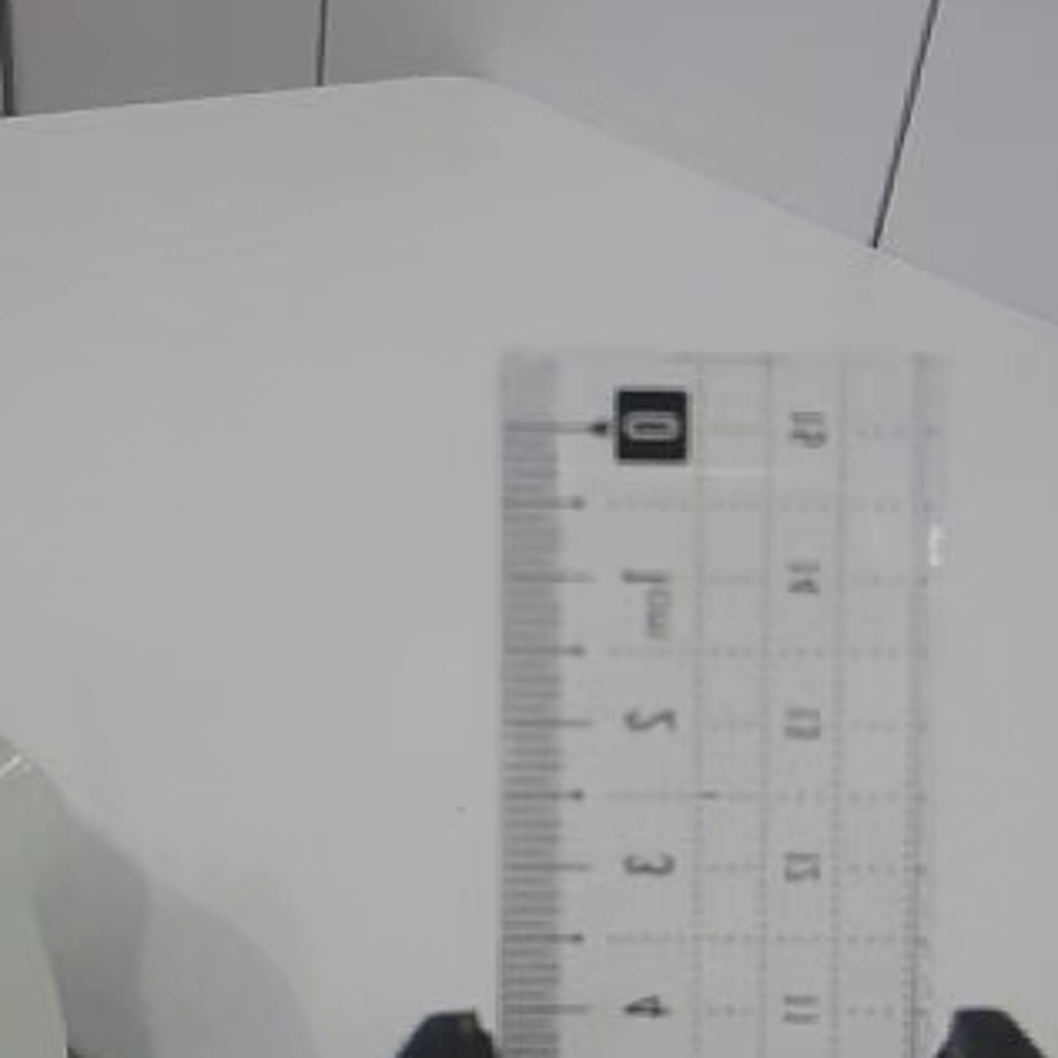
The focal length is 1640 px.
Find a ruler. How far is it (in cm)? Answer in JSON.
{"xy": [714, 647], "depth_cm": 12.1}
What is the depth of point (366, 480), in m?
0.54
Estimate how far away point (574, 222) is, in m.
0.78
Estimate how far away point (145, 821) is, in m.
0.38
